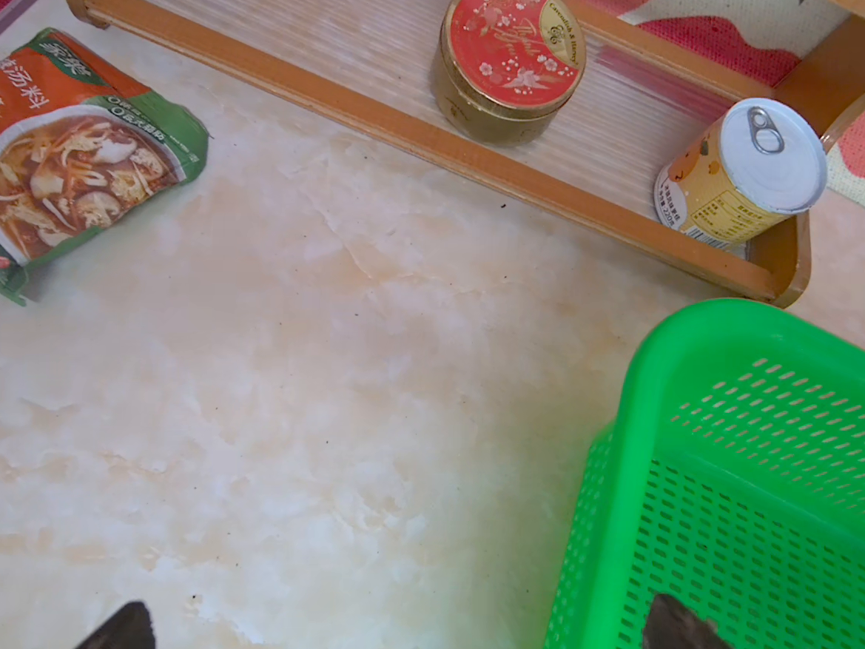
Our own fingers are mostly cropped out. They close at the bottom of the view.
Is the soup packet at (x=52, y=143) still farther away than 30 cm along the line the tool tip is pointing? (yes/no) no
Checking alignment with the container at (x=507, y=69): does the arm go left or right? Going by the photo, right.
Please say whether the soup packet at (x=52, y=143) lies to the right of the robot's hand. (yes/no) no
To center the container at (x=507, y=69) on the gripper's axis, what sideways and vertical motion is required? You'd move 0.074 m to the right and 0.090 m up.
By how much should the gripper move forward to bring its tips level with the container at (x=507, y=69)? I'd say 0.298 m.
